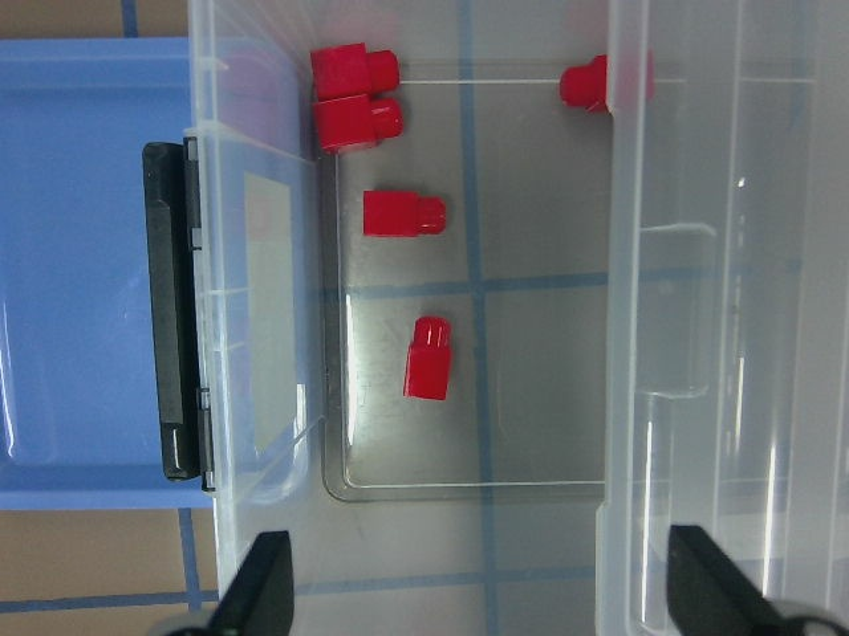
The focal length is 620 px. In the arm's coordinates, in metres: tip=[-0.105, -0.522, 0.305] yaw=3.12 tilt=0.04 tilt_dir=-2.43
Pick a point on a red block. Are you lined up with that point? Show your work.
Red block: at (346, 72)
Going straight down, the gripper lands at: (437, 364)
Error right in the image ≈ -0.057 m
Error up in the image ≈ 0.203 m
Image right, in the arm's axes = (cos(yaw), sin(yaw)) = (cos(3.12), sin(3.12)) = (-1.000, 0.022)
Image up, in the arm's axes = (-sin(yaw), cos(yaw)) = (-0.022, -1.000)
Move = error right × image right + error up × image up = -0.057 × (-1.000, 0.022) + 0.203 × (-0.022, -1.000) = (0.053, -0.204) m
Goal = tip + move = (-0.105, -0.522) + (0.053, -0.204) = (-0.052, -0.726) m
Length of the move = √(0.053² + (-0.204)²) = 0.211 m
Lined up (within 0.02 m)? 0.211 ≥ 0.02, so no
